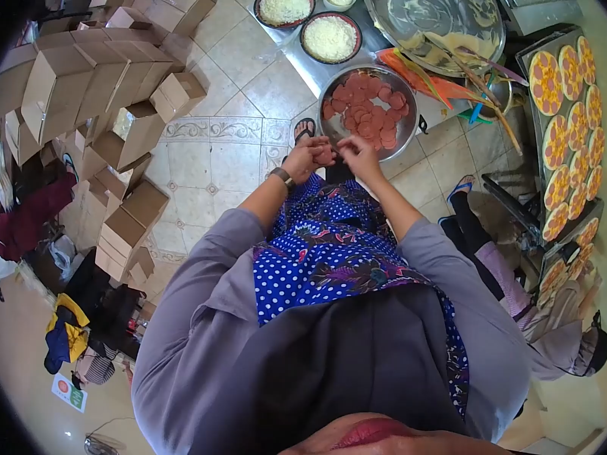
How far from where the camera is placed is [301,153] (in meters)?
0.452

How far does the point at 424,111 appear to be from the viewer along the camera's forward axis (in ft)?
1.828

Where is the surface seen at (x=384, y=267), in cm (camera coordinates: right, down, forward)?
(7.8, 3.9, 21.3)

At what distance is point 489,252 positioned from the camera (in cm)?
86.5

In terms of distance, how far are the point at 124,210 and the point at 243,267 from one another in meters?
1.137

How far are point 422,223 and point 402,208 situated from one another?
2.00 inches

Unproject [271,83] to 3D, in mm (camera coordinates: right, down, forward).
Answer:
(-171, -704, 977)

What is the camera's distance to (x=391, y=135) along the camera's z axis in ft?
1.905

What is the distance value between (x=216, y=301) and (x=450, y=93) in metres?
0.758

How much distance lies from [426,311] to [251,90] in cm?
119.2

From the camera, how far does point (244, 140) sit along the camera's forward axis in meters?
1.174

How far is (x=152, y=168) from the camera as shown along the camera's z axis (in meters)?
1.262

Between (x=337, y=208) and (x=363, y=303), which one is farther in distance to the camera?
(x=337, y=208)

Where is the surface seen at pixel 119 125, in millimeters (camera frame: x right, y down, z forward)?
(-1055, -559, 907)

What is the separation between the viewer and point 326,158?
1.686 feet

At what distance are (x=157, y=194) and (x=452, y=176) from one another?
194.8cm

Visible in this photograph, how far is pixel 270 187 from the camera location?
0.433 metres

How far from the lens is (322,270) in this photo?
0.228m

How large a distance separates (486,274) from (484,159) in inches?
31.02
